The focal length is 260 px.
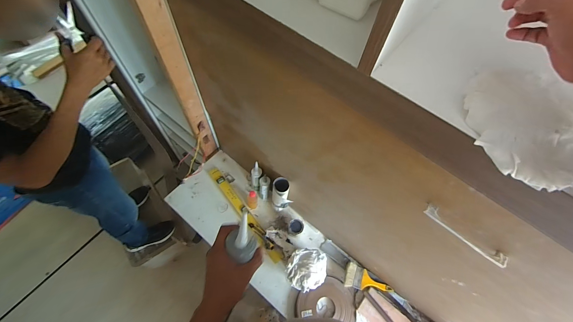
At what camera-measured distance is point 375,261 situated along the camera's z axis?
1.146m

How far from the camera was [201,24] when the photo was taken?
0.708 metres

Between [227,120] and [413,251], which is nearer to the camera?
[413,251]

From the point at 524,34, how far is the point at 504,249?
44.2cm

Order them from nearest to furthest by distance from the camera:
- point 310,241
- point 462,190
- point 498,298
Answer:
point 462,190 < point 498,298 < point 310,241

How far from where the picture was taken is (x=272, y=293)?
1.180 metres

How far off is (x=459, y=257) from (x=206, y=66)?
0.953 meters

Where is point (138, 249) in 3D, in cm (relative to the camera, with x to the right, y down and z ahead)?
(-83.5, 49.8, 147.5)

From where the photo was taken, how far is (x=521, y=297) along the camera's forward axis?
0.633 m

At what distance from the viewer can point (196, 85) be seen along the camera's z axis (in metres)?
1.078

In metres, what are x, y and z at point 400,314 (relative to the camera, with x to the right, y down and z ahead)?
(0.500, 0.672, 1.145)

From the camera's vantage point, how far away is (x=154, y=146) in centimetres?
137.4

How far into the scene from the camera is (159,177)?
211.5 centimetres

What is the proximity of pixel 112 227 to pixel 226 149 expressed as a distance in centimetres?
63.3

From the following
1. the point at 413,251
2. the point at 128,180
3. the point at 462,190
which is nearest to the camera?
the point at 462,190

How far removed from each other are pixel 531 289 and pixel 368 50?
2.173 ft

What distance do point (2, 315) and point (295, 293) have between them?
5.778 feet

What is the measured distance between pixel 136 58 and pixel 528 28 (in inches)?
59.47

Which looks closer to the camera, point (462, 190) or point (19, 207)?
point (462, 190)

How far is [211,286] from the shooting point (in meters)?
0.415

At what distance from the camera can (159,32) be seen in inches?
32.38

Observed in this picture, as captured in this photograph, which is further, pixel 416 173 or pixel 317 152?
pixel 317 152

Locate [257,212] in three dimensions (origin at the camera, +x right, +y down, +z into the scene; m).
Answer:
(-0.151, 0.265, 1.344)
